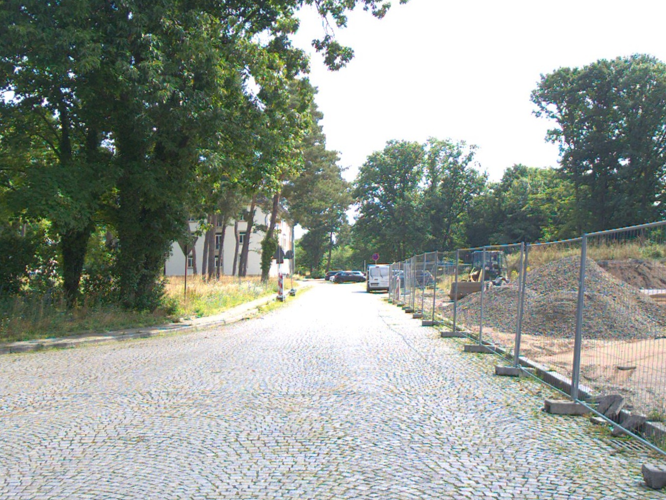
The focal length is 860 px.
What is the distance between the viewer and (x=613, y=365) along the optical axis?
1826 cm

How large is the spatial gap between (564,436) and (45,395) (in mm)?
6418

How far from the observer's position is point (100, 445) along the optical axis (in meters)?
7.74

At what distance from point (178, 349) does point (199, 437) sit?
991 cm

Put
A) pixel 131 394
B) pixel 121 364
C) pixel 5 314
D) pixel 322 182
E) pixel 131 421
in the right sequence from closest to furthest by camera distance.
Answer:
pixel 131 421 → pixel 131 394 → pixel 121 364 → pixel 5 314 → pixel 322 182

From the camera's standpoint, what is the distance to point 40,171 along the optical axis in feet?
81.0

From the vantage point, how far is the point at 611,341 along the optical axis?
2245 cm

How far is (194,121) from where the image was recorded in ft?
79.5

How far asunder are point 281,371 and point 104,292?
15360 millimetres

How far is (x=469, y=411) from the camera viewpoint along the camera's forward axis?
32.2 ft

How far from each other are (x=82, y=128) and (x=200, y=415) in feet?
57.2

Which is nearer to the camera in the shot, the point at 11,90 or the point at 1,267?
the point at 1,267

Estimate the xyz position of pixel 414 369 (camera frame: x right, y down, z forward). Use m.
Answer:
(1.31, 1.82, 13.86)

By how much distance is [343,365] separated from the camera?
1423cm

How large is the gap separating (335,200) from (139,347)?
196ft

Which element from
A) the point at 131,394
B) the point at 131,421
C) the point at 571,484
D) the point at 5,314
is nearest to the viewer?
the point at 571,484

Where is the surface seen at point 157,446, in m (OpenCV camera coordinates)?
(-1.60, 1.70, 7.74)

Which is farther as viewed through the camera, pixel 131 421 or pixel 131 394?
pixel 131 394

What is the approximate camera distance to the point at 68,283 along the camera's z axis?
27.5 metres

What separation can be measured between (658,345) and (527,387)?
10.5 m

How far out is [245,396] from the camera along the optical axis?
10866 millimetres

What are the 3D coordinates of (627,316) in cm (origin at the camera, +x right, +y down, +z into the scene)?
(828, 179, 2456)
